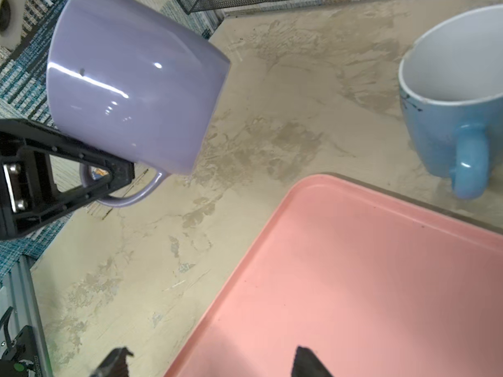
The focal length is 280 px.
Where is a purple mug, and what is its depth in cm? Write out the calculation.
Pixel: (137, 76)
Endpoints: (47, 74), (206, 131)
Span in pixels = sqrt((206 - 47)^2 + (131 - 74)^2) = 169 px
True span ≈ 8.6 cm
Distance = focal length * true span / span in pixels = 280 * 8.6 / 169 = 14.2 cm
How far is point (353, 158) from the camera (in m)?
0.31
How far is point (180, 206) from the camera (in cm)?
43.3
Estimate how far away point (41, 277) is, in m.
0.56
